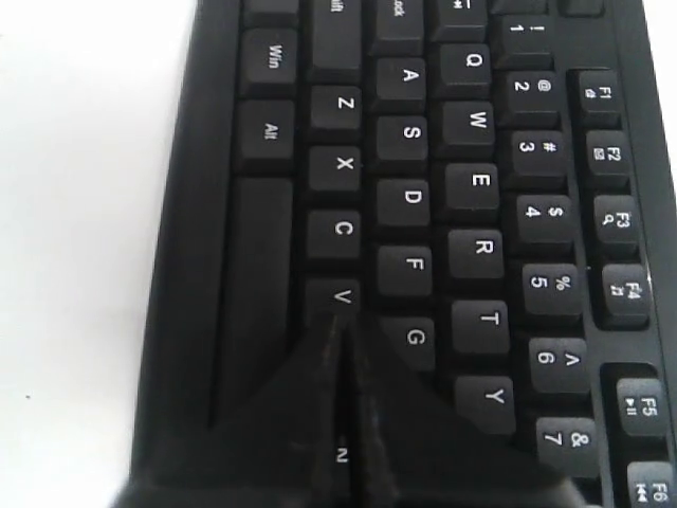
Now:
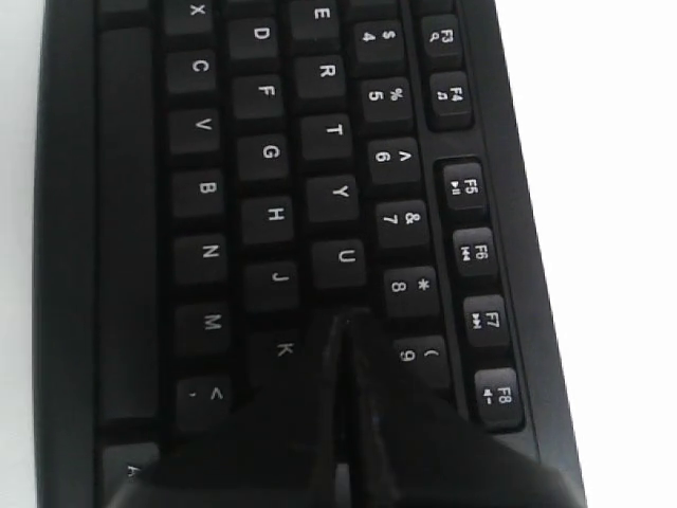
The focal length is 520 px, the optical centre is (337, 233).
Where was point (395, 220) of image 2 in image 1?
[558, 440]
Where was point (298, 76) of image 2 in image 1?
[450, 251]
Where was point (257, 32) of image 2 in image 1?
[406, 195]
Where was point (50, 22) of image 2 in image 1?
[180, 158]
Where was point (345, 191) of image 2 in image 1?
[499, 395]
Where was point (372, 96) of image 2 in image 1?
[534, 283]
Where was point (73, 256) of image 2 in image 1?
[185, 438]
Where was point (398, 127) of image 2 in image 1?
[561, 321]
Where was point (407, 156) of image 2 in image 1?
[574, 360]
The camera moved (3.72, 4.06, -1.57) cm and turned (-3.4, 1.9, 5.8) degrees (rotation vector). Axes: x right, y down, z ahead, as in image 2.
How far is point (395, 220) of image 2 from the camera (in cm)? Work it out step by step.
Same point in image 1: (558, 440)
Lens distortion: small
With the camera's turn undone = (558, 440) rotated by (3.4, -1.9, -5.8) degrees = (551, 381)
Parallax in y = 381 − 220 = 161 px
Pixels from centre = 381 − 233 = 148 px
Depth = (focal length × move down − pixels from centre × move ahead) ÷ parallax = (520 × 4.06 − 148 × (-1.57)) ÷ 161 = (2111.2 − (-232.36)) ÷ 161 = 2343.56 ÷ 161 = 14.6 cm
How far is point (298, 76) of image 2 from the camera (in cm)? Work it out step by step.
Same point in image 1: (450, 251)
Lens distortion: small
With the camera's turn undone = (450, 251) rotated by (3.4, -1.9, -5.8) degrees = (432, 210)
Parallax in x = 432 − 298 = 134 px
Pixels from centre = 432 − 337 = 95 px
Depth = (focal length × move right − pixels from centre × move ahead) ÷ parallax = (520 × 3.72 − 95 × (-1.57)) ÷ 134 = (1934.4 − (-149.15)) ÷ 134 = 2083.55 ÷ 134 = 15.5 cm
